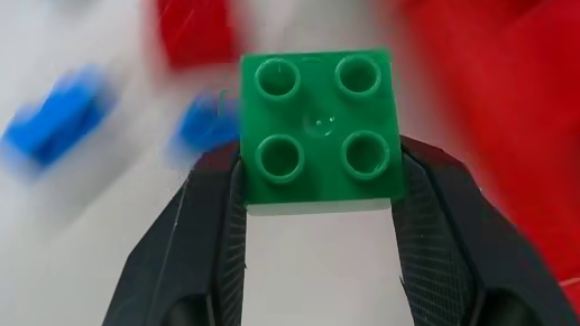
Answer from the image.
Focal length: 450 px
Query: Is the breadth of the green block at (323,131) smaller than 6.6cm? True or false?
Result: True.
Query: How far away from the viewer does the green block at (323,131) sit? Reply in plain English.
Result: The camera is 8.7cm from the green block at (323,131).
